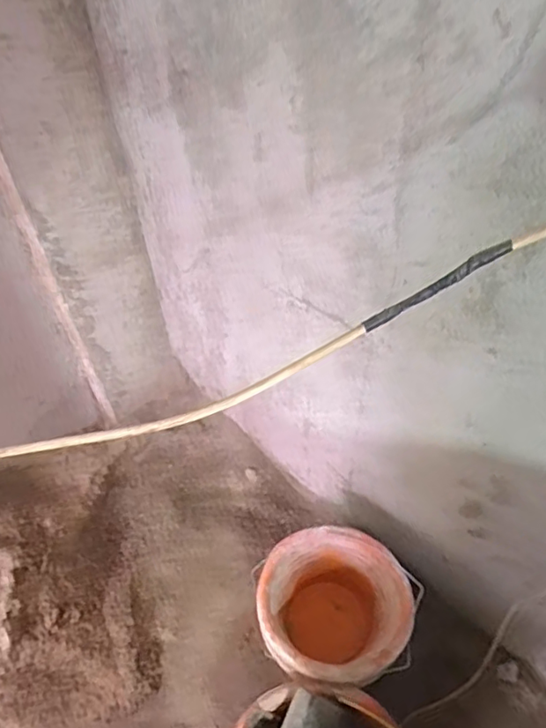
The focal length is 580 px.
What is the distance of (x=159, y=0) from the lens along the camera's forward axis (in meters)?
0.718

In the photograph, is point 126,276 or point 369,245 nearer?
point 369,245

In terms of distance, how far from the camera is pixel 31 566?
3.879ft

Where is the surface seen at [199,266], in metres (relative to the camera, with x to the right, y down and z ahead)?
(-0.135, -0.179, 1.064)

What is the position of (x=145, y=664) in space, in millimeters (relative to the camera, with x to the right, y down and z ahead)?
(-258, 608, 1173)

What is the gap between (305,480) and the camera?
52.61 inches

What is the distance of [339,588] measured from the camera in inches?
46.09

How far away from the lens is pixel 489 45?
485 millimetres

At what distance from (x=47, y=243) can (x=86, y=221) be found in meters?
0.090

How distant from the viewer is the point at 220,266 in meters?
1.033

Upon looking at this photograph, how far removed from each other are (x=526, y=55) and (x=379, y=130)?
0.169 m

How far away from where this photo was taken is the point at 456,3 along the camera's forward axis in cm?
48.5

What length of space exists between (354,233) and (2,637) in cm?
99.8

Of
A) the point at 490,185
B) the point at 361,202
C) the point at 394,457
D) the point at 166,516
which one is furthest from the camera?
the point at 166,516

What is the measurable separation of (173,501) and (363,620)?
0.529 meters

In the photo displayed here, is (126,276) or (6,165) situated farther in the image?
(126,276)

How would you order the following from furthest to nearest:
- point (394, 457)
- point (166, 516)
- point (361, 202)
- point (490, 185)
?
point (166, 516)
point (394, 457)
point (361, 202)
point (490, 185)

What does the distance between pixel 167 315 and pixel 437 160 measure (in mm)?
832

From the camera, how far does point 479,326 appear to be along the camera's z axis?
27.00 inches

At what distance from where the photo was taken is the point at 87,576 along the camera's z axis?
1.236 m

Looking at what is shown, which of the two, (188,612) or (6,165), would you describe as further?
(188,612)

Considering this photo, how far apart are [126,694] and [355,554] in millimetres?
534

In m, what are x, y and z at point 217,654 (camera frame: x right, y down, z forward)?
(-0.114, 0.599, 1.195)
